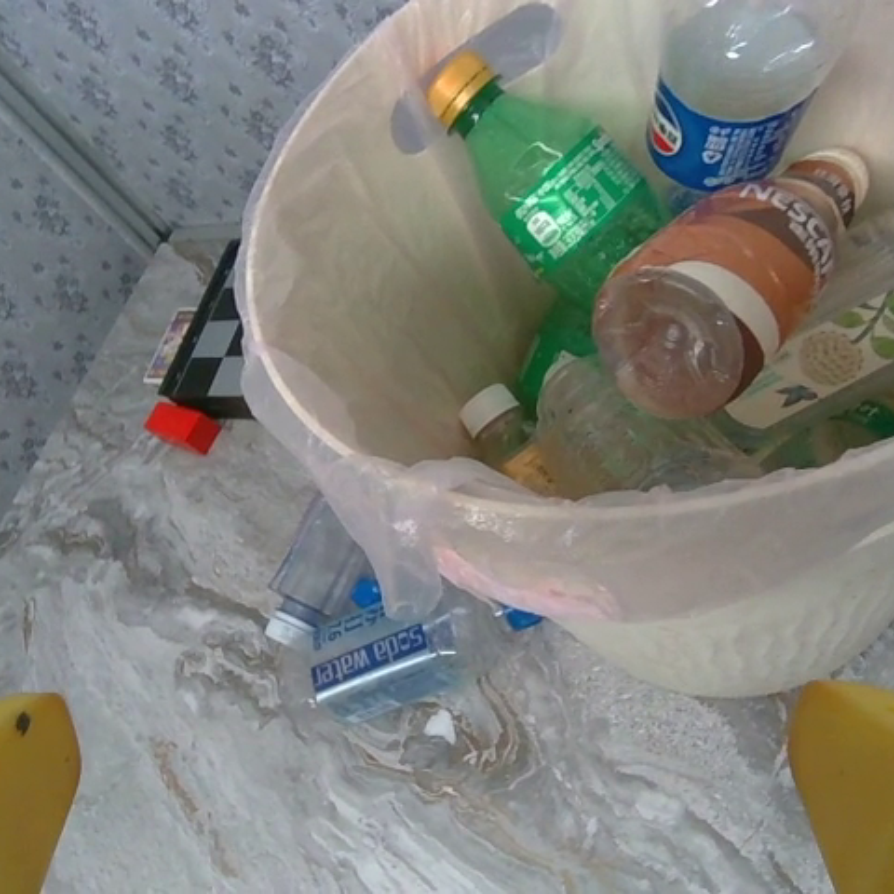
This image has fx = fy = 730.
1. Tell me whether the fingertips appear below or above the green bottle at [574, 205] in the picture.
below
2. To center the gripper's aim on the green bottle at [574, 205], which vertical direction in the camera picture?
up
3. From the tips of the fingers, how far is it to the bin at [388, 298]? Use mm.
257mm
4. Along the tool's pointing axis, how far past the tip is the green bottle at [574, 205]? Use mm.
237mm
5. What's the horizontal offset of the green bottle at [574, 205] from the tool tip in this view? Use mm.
right 60mm
